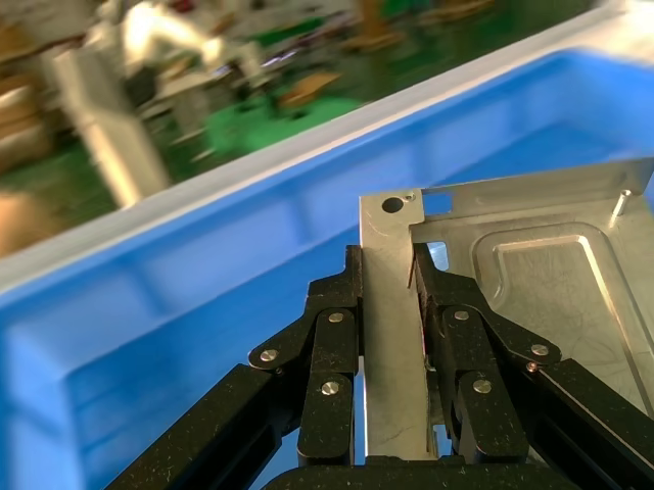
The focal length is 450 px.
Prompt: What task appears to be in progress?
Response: A sheet-metal part appears to be being picked up from or placed into a container.

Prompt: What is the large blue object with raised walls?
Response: A plastic bin.

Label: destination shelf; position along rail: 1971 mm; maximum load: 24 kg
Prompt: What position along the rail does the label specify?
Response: The label specifies a position of 1971 mm along the rail.

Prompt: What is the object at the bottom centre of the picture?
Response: It is a black, two-fingered mechanical gripper.

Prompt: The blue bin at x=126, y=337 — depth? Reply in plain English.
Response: I'd estimate 30.6 centimetres.

